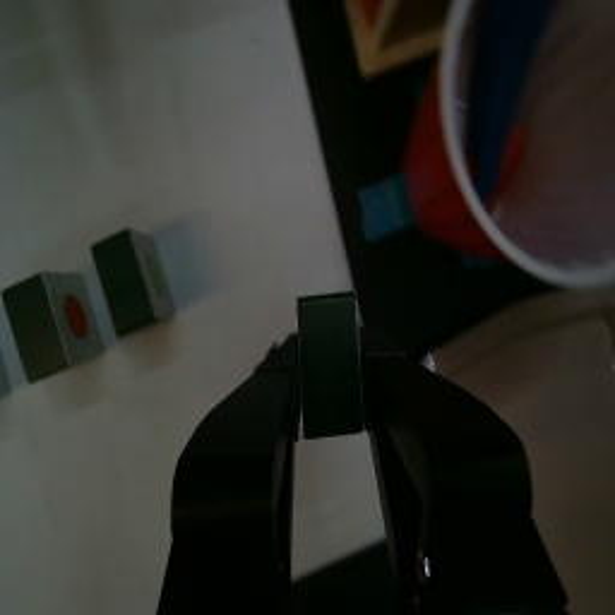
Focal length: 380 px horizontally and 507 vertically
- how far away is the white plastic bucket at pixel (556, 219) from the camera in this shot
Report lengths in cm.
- Close to 16.5cm.
